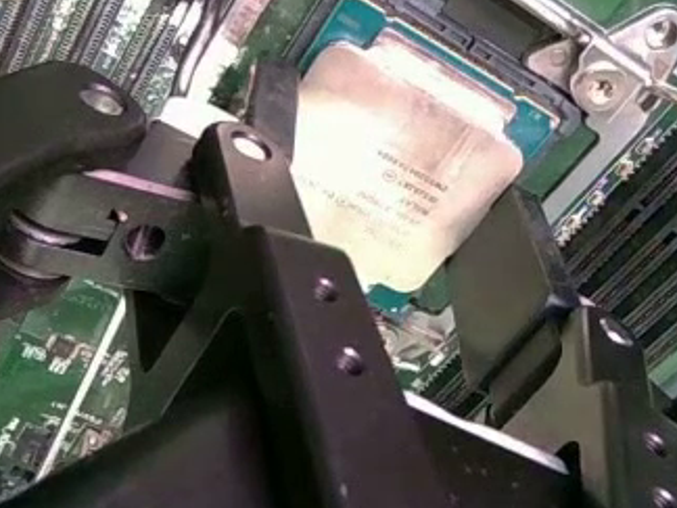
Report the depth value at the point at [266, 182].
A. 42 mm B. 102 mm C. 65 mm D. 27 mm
B.
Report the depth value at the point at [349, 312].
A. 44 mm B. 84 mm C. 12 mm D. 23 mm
B.
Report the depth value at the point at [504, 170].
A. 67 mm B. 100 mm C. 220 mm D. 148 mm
D.
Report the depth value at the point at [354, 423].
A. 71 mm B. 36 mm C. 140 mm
A.
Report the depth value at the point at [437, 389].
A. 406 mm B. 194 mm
B.
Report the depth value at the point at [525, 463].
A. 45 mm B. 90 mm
B.
